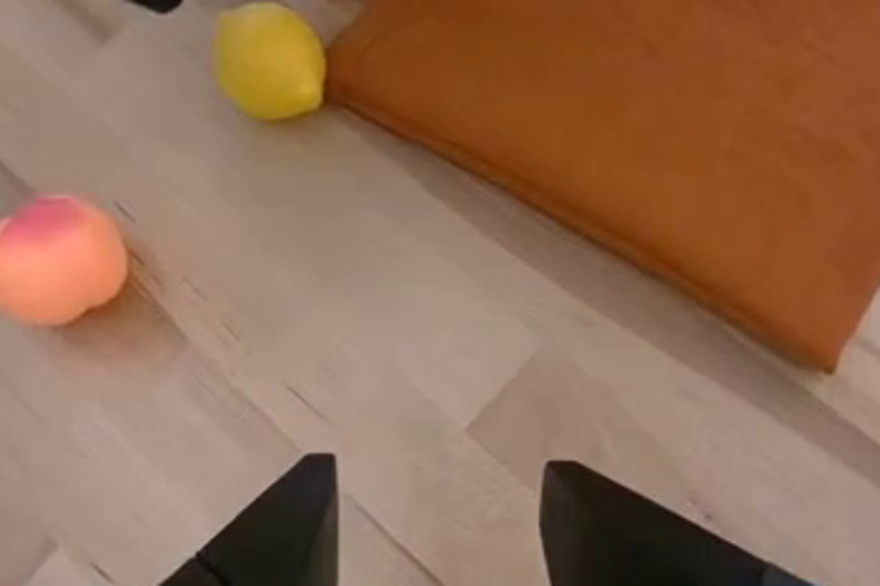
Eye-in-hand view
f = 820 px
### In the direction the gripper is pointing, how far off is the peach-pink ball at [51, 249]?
Approximately 20.1 cm.

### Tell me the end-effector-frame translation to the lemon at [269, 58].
Left: 4.5 cm, up: 5.3 cm, forward: 24.5 cm.

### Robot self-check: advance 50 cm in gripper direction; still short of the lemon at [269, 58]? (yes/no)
No.

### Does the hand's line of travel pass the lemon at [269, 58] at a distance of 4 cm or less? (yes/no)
No.

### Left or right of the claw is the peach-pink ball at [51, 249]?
Left!

